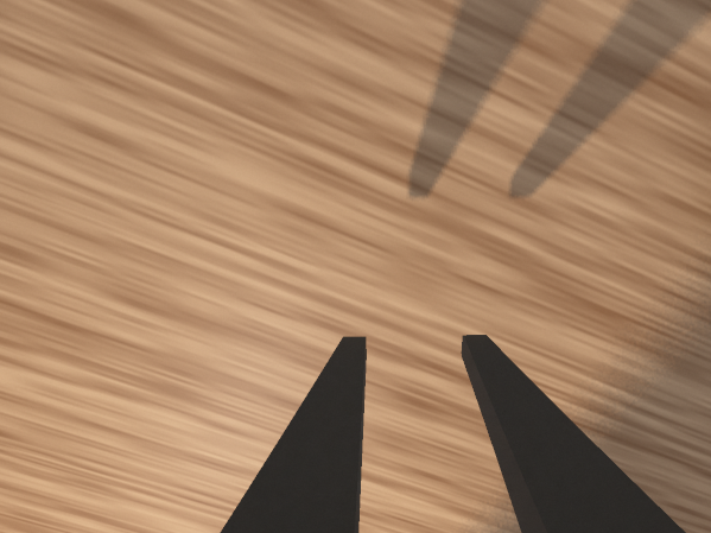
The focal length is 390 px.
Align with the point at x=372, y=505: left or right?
left
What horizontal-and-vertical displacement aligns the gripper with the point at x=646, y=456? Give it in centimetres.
right by 11.5 centimetres, down by 8.6 centimetres
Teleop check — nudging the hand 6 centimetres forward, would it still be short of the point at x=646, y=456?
no
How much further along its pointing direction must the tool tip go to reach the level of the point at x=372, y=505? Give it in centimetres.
4.0 centimetres
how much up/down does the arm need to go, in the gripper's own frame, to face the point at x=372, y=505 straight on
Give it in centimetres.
down by 11.7 centimetres
